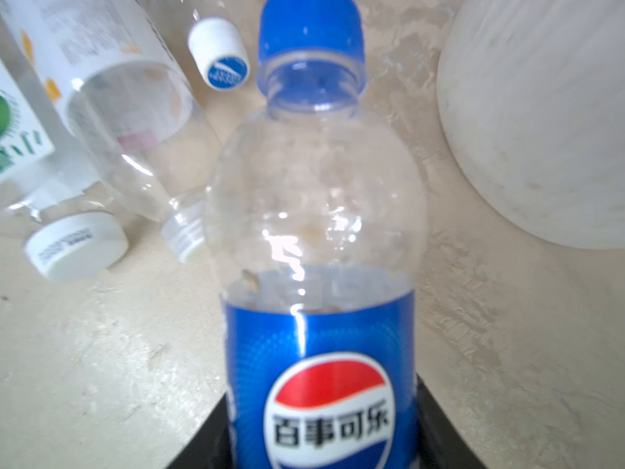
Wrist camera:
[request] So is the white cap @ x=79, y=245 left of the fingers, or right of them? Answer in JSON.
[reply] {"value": "left"}
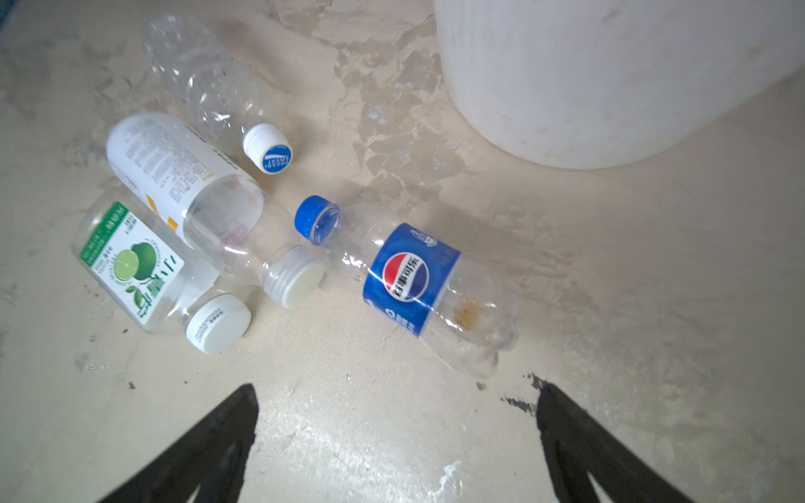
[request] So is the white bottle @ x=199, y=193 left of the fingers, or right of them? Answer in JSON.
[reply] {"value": "left"}
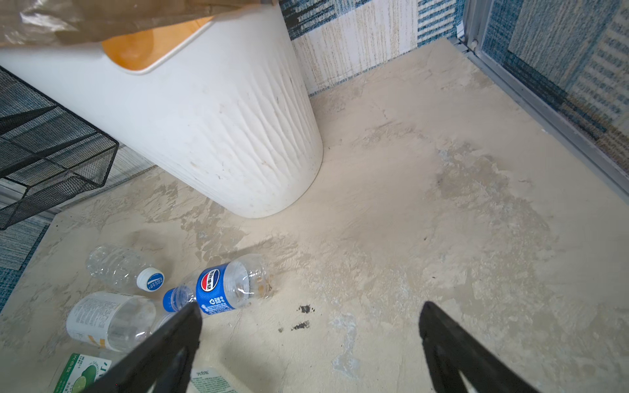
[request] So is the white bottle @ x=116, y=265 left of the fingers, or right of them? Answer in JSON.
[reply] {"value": "left"}
